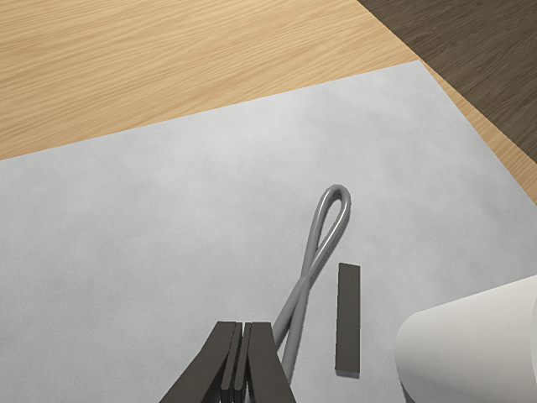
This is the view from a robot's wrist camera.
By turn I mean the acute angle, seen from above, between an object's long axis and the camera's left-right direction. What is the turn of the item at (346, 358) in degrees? 82 degrees
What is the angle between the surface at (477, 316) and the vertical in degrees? 7 degrees
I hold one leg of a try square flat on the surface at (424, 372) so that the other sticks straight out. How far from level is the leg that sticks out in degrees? 7 degrees
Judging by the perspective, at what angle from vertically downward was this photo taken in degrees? 25 degrees
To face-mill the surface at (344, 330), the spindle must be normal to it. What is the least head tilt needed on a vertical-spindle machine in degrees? 0 degrees
